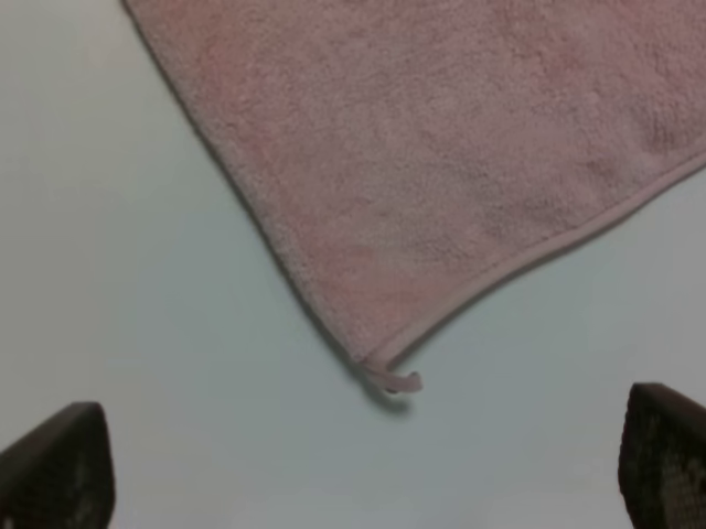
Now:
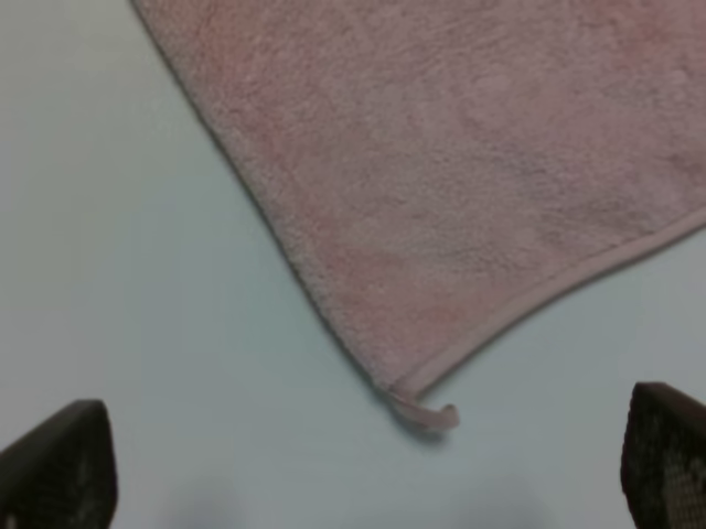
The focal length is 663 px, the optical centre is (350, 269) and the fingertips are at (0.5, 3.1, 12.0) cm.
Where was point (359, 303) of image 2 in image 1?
[336, 288]
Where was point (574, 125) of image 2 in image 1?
[509, 137]
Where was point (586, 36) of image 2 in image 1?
[518, 65]
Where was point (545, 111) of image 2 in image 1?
[486, 126]
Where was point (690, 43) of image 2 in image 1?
[601, 70]
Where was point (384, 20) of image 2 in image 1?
[353, 51]
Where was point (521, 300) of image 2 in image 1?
[471, 284]
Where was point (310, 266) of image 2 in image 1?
[294, 256]
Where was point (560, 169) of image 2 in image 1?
[500, 173]
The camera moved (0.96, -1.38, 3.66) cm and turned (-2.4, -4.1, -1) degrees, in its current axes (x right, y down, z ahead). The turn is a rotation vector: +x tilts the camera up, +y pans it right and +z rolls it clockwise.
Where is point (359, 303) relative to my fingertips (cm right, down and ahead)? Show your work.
In image 1: (336, 288)
Lens distortion: small
Corrected for the turn = (336, 288) rotated by (2.4, 4.1, 1) degrees = (383, 260)
Parallax in y = 260 − 303 = -43 px
Pixels from centre = 260 − 269 = -9 px
Depth = (focal length × move down − pixels from centre × move ahead) / parallax = (663 × (-1.38) − (-9) × 3.66) / (-43) = (-914.94 − (-32.94)) / (-43) = -882 / (-43) = 20.5 cm
Right of the camera = (x − centre x) × depth / focal length = (359 − 350) × 20.5 / 663 = 0.3 cm
Down from the camera = (y − centre y) × depth / focal length = (303 − 269) × 20.5 / 663 = 1.1 cm
From the fingertips = (right, down, depth) − fingertips = (0.3, 1.1, 20.5) − (0.5, 3.1, 12.0) = (-0.2, -2.0, 8.5) cm
Is that point where the fingertips would close? no
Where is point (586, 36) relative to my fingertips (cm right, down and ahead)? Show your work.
In image 1: (518, 65)
Lens distortion: small, but the point shifts too little to triangulate reliably
Depth ≈ 20.4 cm
Right of the camera ≈ 7.1 cm
Down from the camera ≈ -7.1 cm
From the fingertips = (right, down, depth) − fingertips = (7.1, -7.1, 20.4) − (0.5, 3.1, 12.0) = (6.6, -10.2, 8.4) cm
Is that point where the fingertips would close? no
